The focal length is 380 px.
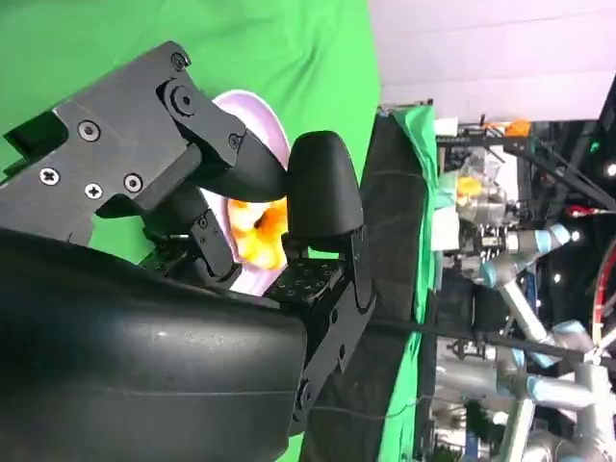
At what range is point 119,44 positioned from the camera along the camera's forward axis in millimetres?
221

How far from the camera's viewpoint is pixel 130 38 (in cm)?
22.7

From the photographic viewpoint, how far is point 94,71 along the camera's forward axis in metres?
0.209

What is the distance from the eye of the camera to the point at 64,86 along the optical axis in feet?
0.640

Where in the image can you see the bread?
(258,232)

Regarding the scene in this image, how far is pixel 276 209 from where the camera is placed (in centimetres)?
38.1

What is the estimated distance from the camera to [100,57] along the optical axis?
0.212 meters
